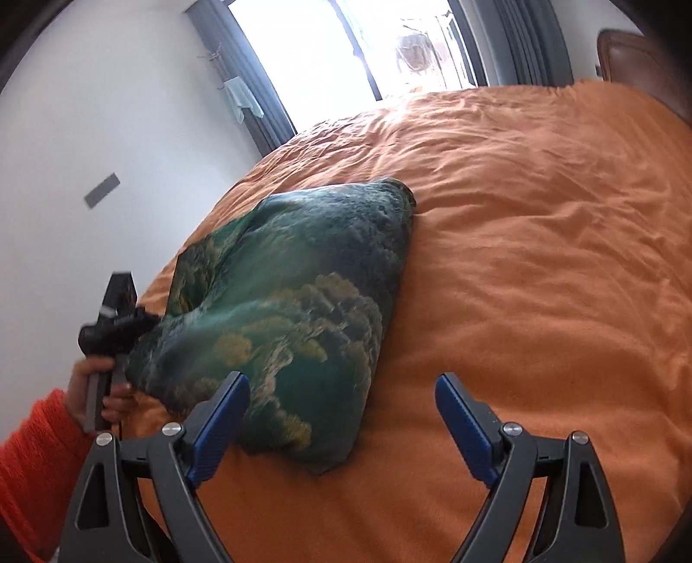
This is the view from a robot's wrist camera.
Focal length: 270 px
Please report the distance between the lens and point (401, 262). 24.7 cm.
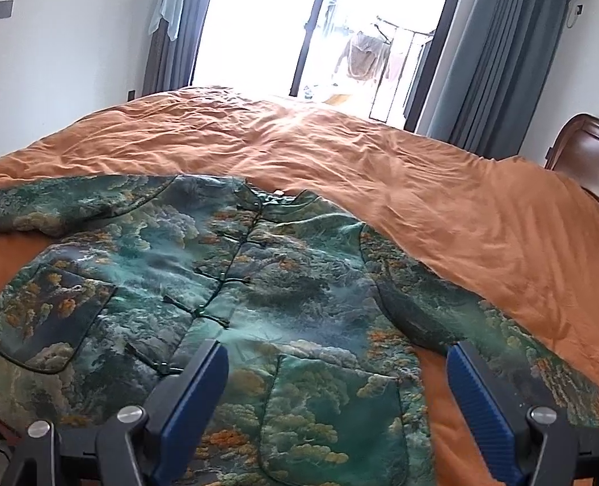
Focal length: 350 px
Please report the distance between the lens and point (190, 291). 41.2 cm.
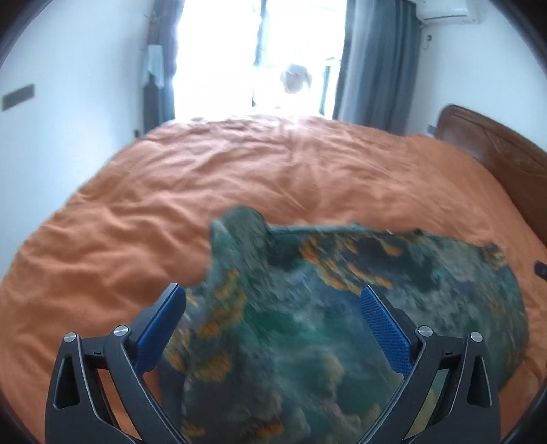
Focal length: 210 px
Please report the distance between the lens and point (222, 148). 56.7 cm.
